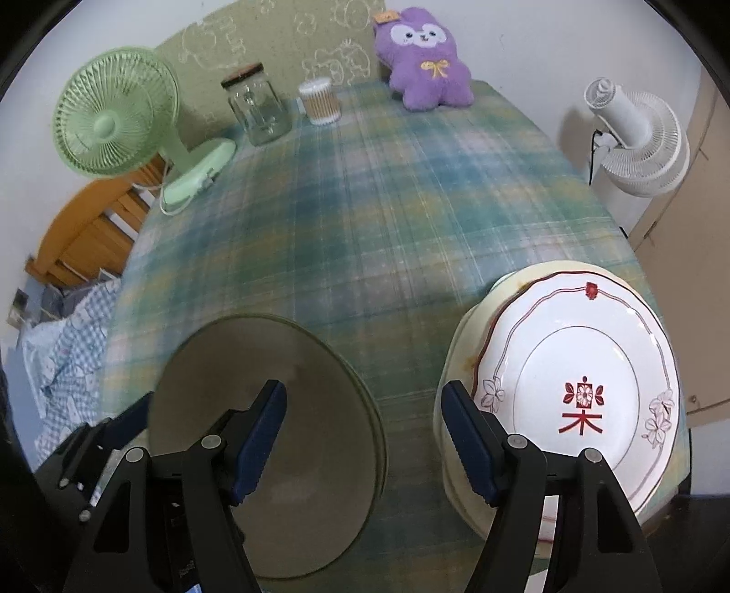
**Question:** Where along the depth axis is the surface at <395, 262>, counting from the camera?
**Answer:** About 246mm

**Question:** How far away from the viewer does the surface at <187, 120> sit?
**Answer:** About 410mm

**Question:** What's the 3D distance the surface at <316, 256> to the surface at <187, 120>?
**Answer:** About 512mm

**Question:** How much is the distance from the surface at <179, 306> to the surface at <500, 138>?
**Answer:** About 470mm

